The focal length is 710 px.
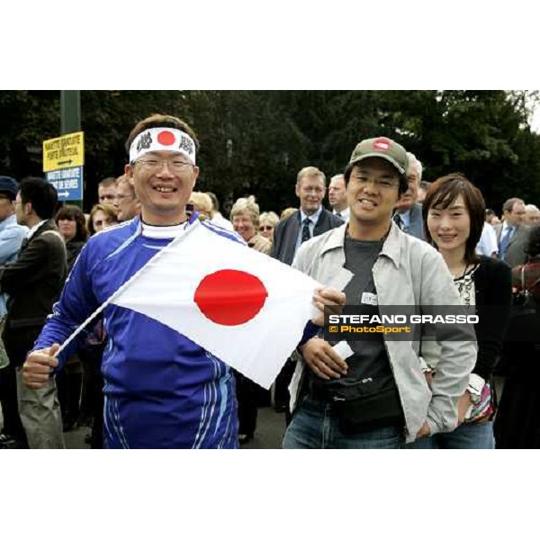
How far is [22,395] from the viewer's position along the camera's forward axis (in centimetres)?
431

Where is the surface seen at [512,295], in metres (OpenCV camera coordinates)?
(0.94, 0.10, 2.77)

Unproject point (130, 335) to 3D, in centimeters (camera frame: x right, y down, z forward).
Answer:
(-43, 20, 220)

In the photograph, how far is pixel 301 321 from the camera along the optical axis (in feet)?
7.86

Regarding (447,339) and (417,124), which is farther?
(417,124)

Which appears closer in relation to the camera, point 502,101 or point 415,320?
point 415,320

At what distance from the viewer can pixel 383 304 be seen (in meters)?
2.29

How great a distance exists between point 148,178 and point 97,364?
2416 mm

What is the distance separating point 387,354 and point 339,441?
1.09 ft

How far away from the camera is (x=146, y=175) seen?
2.25 metres

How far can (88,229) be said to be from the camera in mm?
5395

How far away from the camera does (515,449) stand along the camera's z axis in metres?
3.21

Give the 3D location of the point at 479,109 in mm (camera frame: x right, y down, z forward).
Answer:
(1662, -1276, 5664)

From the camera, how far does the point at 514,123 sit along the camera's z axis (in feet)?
19.1

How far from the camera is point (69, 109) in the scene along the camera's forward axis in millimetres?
5535

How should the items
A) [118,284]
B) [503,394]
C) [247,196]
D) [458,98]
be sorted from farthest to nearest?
[247,196]
[458,98]
[503,394]
[118,284]

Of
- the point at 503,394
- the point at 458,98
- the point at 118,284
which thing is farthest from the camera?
the point at 458,98

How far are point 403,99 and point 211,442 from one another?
328cm

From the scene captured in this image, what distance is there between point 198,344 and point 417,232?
171 cm

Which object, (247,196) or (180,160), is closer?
(180,160)

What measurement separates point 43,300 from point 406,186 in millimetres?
2606

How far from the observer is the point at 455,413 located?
2.40m

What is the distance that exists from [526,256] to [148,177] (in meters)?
2.10
